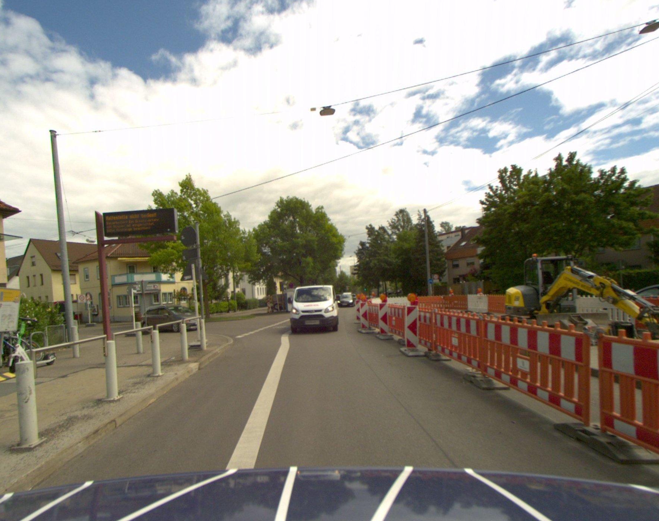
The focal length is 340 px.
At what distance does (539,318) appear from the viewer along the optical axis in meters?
10.3

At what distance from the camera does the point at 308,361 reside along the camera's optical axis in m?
8.31

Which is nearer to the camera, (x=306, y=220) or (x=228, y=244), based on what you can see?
(x=228, y=244)

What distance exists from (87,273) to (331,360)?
3977 cm

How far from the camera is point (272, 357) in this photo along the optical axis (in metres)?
8.89

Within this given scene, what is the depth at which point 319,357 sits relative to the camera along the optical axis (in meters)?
8.74

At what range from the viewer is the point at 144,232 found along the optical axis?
735cm

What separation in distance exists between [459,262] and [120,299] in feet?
152

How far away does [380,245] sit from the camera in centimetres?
7397

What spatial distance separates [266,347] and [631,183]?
92.7ft

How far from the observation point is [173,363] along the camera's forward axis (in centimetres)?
767

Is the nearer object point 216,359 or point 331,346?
point 216,359

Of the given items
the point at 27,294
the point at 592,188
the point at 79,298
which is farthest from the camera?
the point at 27,294

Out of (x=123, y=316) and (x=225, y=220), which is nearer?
(x=225, y=220)

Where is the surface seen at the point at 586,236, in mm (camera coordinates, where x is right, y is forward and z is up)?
(16536, 24478, 1400)

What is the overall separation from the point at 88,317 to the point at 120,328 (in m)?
14.5

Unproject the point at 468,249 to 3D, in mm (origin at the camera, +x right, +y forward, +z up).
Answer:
(19746, 52325, 1370)

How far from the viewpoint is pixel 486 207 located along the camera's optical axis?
32.2 meters

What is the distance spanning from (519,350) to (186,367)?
637 cm

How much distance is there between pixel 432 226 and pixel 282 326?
4344cm

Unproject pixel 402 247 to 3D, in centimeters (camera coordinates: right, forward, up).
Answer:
(1238, 6204, 201)

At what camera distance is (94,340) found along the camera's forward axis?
17210mm

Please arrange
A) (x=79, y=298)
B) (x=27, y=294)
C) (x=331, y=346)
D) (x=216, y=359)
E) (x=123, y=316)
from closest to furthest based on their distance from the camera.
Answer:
(x=216, y=359) < (x=331, y=346) < (x=123, y=316) < (x=79, y=298) < (x=27, y=294)
